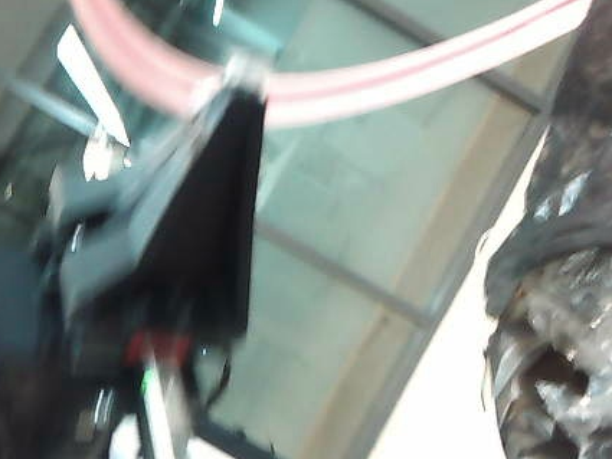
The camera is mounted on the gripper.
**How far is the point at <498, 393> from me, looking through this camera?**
208 millimeters.

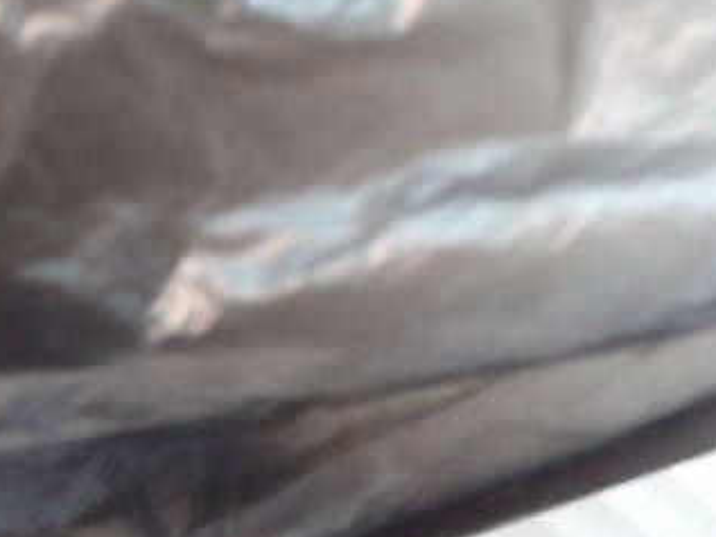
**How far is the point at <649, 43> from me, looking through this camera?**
70 millimeters.

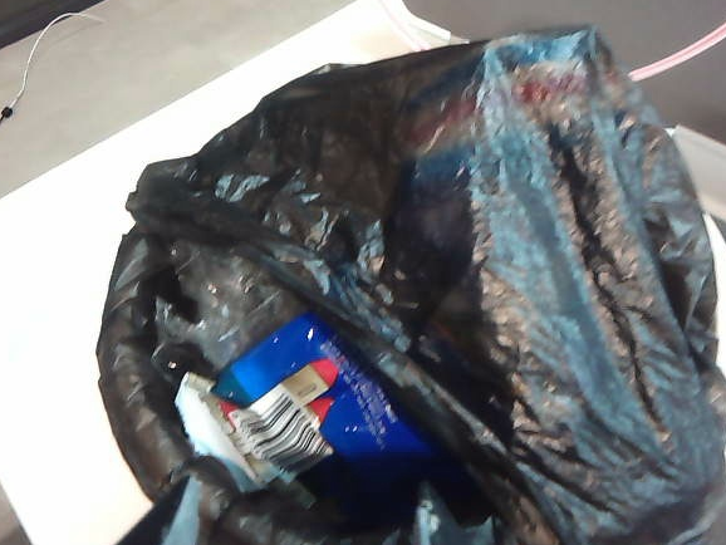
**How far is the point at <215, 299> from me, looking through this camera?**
221 millimeters.

